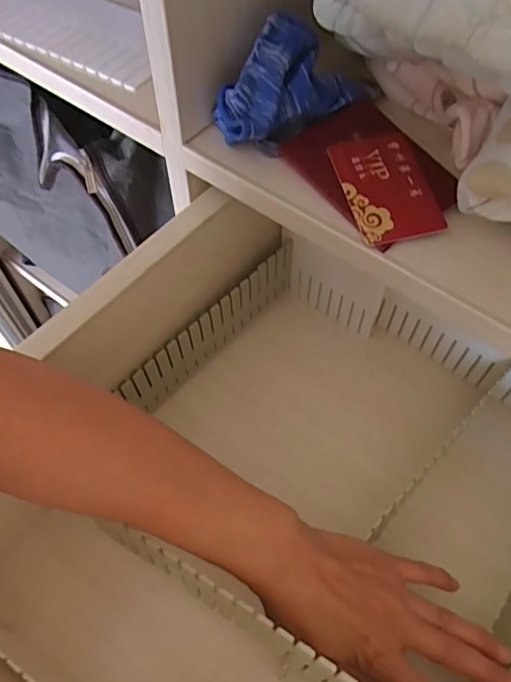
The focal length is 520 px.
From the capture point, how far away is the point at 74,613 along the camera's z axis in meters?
0.394

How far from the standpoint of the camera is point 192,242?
1.291 ft

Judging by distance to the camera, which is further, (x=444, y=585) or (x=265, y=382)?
(x=265, y=382)

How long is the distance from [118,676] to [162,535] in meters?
0.182

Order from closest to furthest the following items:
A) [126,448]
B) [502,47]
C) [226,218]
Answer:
[502,47] → [126,448] → [226,218]

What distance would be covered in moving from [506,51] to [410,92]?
0.195 m

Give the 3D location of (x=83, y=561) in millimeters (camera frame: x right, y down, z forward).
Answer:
(-136, 173, 408)

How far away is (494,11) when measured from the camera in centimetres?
19.8

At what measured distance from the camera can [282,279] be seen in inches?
21.01

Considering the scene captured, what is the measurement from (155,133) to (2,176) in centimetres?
32.7

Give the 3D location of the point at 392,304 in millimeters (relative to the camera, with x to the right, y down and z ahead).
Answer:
(132, -35, 497)

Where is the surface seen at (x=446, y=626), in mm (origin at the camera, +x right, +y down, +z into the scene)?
(121, 181, 320)

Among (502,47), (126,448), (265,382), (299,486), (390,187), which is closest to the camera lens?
(502,47)

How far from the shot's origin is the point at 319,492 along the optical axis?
0.455 meters

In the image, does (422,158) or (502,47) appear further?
(422,158)

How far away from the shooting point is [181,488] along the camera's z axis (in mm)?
271

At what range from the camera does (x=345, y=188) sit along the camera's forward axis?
33.9 centimetres

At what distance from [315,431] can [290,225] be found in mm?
212

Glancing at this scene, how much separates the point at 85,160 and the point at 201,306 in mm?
158

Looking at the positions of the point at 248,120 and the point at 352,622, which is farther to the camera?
the point at 248,120

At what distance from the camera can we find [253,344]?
0.524 m

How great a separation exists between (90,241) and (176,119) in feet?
0.963

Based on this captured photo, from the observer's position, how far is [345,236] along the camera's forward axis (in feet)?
1.080
